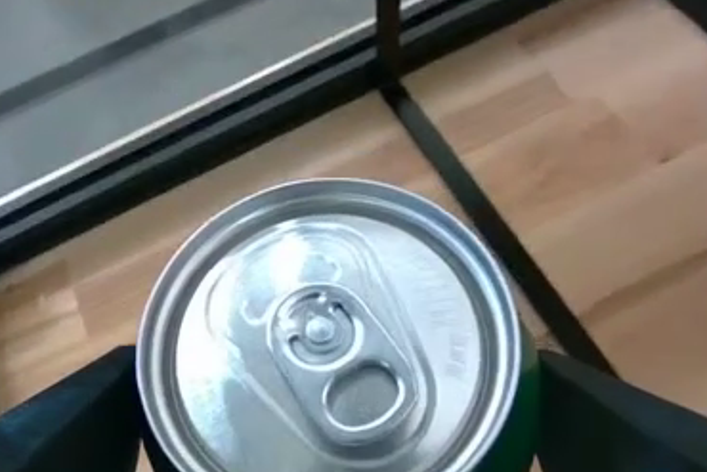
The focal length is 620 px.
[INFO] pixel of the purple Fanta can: Purple Fanta can not visible.
[INFO] the green can @ <327, 377> L-R distance from jaws: Left 3 mm.
